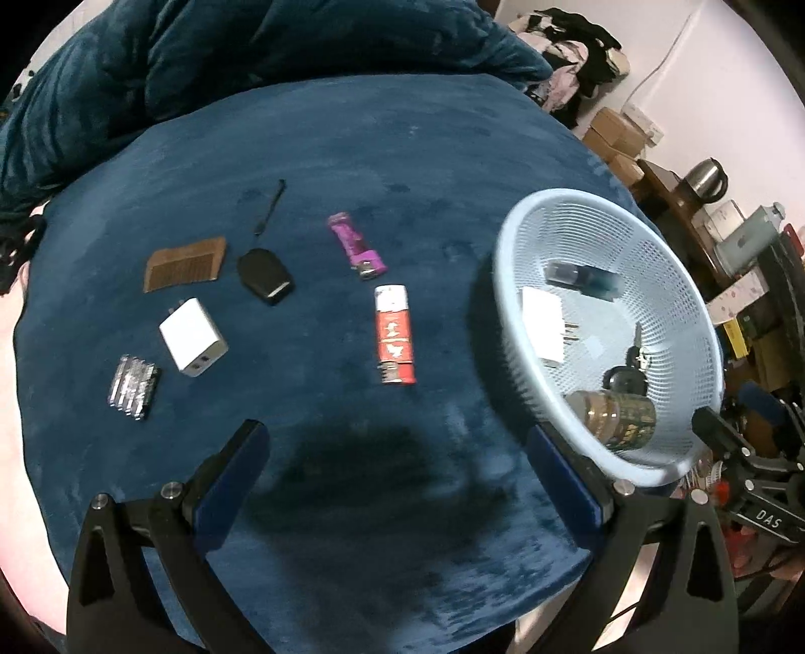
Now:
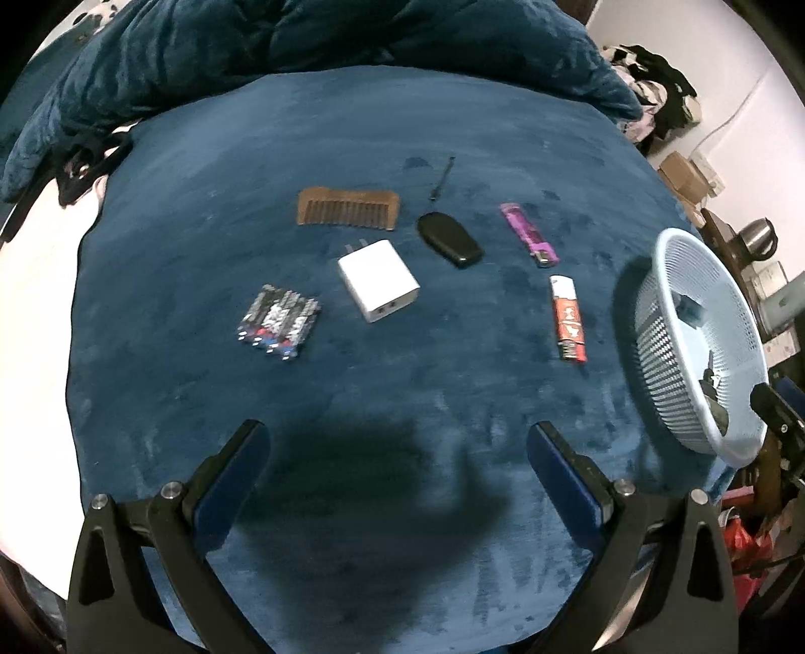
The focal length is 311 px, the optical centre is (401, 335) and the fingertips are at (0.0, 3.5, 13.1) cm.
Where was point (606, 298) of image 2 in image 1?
[459, 296]
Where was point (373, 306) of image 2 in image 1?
[184, 364]
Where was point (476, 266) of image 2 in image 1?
[289, 298]
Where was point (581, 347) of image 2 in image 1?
[408, 367]
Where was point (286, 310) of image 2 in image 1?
[134, 378]
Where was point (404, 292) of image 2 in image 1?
[207, 346]
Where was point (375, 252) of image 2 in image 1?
[185, 312]
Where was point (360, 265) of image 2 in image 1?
[174, 328]
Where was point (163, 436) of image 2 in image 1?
[82, 489]
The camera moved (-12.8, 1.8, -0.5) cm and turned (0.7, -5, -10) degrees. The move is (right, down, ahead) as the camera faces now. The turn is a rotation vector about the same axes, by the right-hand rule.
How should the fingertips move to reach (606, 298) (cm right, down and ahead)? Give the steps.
In image 1: (459, 296)
Lens distortion: too large to triangulate
Depth by eye ≈ 25.9 cm
Right of the camera ≈ 20.4 cm
Down from the camera ≈ -3.7 cm
Offset = (right, down, depth) − fingertips = (20.4, -3.7, 25.9) − (0.0, 3.5, 13.1) = (20.4, -7.2, 12.8) cm
Would the fingertips close on that exact spot? no
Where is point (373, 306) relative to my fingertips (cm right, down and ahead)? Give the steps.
In image 1: (184, 364)
Lens distortion: too large to triangulate
Depth by eye ≈ 20.6 cm
Right of the camera = (x − centre x) × depth / focal length = (373 − 401) × 20.6 / 311 = -1.9 cm
Down from the camera = (y − centre y) × depth / focal length = (306 − 335) × 20.6 / 311 = -1.9 cm
Offset = (right, down, depth) − fingertips = (-1.9, -1.9, 20.6) − (0.0, 3.5, 13.1) = (-1.9, -5.4, 7.5) cm
Would the fingertips close on that exact spot? no
